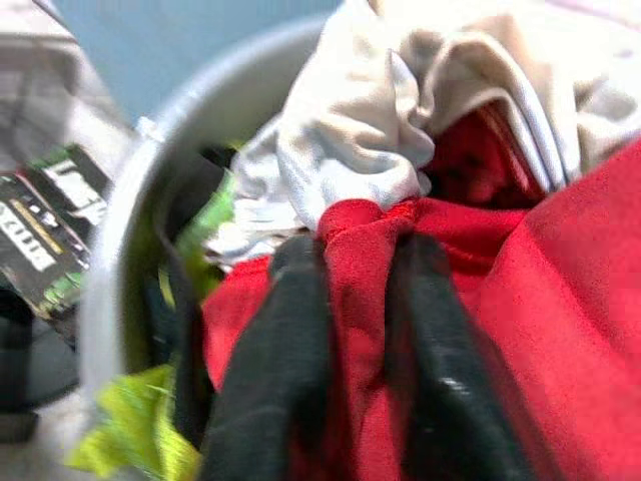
camera-to-surface at [357, 391] distance - 72 mm.
the surface at [164, 380] range from camera - 125 mm.
the surface at [581, 303] observed depth - 77 mm.
measured distance the surface at [164, 380] to the surface at [360, 280] - 84 mm.
depth to the surface at [392, 175] - 104 mm.
the surface at [360, 280] z distance from camera - 74 mm.
range to the surface at [156, 263] - 170 mm.
